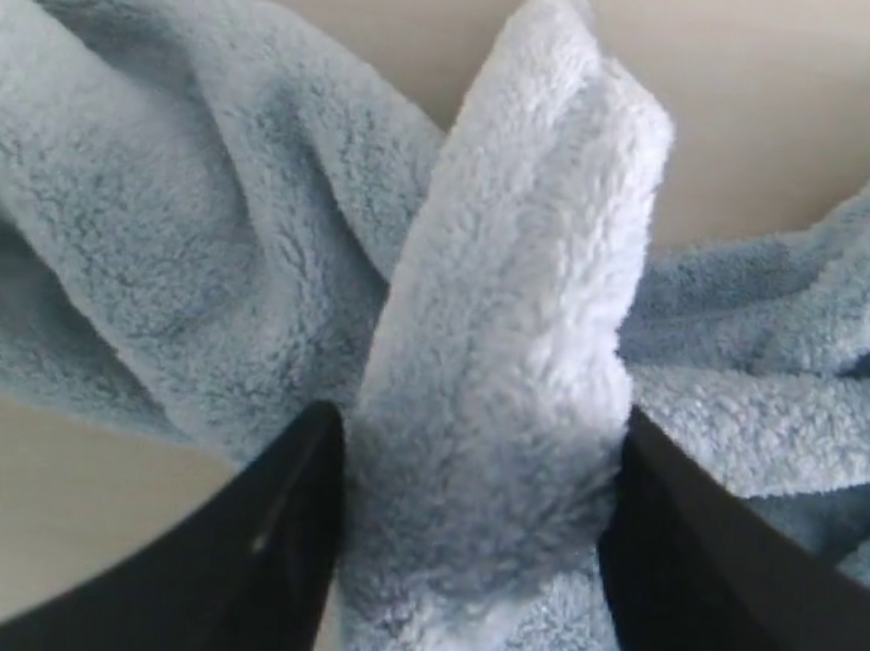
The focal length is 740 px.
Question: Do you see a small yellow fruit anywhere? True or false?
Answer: false

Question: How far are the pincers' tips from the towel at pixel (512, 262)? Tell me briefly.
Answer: Looks like 3.6 centimetres.

